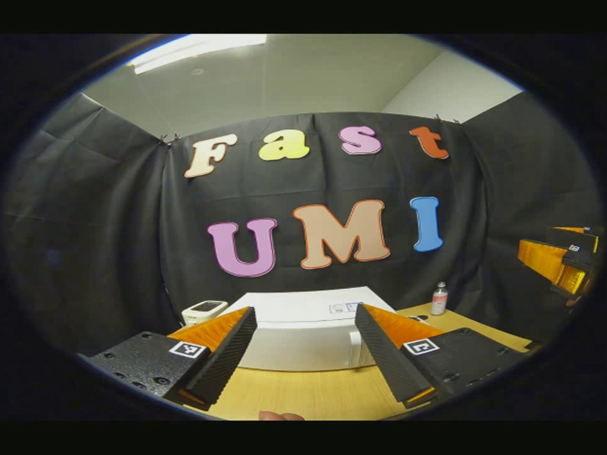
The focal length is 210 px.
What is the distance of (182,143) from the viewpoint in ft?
2.51

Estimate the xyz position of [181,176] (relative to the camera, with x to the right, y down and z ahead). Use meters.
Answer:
(-0.541, -0.261, 0.756)

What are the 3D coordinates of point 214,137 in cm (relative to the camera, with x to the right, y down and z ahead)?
(-40.0, -46.3, 76.0)

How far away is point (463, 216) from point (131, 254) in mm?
1449

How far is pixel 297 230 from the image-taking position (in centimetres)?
72.2

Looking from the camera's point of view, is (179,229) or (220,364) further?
(179,229)

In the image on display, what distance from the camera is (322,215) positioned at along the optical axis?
27.89 inches

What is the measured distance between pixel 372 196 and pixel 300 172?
0.29 metres

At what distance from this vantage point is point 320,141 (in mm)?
740

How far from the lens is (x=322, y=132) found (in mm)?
734

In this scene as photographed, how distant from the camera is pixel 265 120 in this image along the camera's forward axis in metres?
0.76

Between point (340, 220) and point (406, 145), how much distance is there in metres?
0.49

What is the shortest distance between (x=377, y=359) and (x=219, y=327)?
0.285 ft

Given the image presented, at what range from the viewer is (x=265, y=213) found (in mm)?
730

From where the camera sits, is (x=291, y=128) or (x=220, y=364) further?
(x=291, y=128)

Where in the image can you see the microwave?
[308,335]

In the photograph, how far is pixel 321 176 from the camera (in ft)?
2.40
